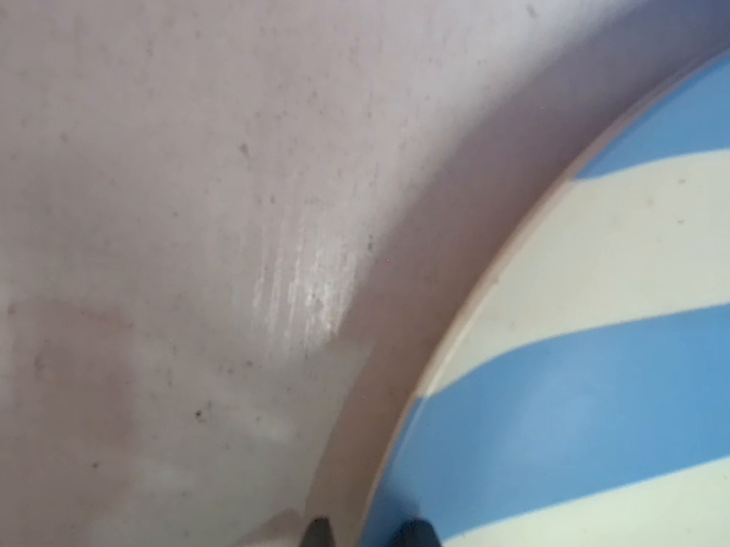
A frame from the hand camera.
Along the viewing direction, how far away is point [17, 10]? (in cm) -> 6.7 centimetres
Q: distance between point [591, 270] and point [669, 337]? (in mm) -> 23 millimetres
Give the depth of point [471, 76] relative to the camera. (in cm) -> 8.6 centimetres
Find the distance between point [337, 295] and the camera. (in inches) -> 3.7 inches
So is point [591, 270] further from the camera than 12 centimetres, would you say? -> no
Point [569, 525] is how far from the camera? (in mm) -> 112 millimetres
